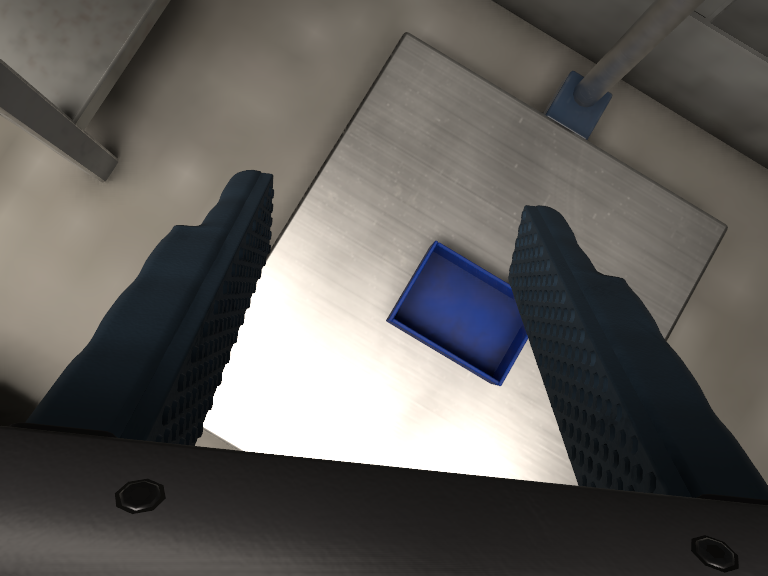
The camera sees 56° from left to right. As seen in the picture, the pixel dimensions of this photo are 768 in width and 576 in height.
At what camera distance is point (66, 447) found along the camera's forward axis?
2.98 inches

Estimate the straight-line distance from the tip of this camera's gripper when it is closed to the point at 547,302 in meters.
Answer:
0.057

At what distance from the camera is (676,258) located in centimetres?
84.1

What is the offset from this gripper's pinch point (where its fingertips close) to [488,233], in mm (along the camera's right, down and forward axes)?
(118, -46, 621)

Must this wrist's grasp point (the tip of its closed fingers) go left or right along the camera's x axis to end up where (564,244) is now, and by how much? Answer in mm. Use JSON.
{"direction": "right", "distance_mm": 42}

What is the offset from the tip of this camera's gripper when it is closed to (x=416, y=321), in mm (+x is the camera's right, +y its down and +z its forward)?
(34, 55, 604)

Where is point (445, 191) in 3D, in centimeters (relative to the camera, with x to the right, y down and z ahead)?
(7.1, -11.2, 82.9)

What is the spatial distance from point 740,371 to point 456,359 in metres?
0.409

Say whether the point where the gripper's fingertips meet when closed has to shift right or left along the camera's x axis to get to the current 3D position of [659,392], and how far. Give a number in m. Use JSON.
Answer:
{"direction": "right", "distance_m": 0.043}

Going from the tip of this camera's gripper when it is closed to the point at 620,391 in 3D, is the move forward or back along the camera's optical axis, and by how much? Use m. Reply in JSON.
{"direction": "back", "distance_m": 0.087}

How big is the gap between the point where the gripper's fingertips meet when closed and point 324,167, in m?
0.631

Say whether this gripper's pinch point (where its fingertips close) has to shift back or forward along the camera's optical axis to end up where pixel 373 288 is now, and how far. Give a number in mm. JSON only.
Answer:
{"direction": "forward", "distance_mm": 607}

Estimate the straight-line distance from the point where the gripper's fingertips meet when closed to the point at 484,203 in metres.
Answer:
0.639

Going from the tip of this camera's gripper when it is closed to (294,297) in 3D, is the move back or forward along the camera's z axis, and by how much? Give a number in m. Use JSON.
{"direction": "forward", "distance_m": 0.601}

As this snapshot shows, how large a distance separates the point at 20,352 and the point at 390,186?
0.486m

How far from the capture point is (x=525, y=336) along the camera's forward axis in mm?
772

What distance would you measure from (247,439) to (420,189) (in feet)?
1.124

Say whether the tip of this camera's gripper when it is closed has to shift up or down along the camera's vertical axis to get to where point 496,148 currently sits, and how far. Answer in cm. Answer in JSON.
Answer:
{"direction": "up", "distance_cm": 14.5}

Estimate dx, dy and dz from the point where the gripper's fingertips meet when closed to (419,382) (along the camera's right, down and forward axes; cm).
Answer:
(3.7, 12.4, 60.2)

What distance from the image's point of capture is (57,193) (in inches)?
34.62
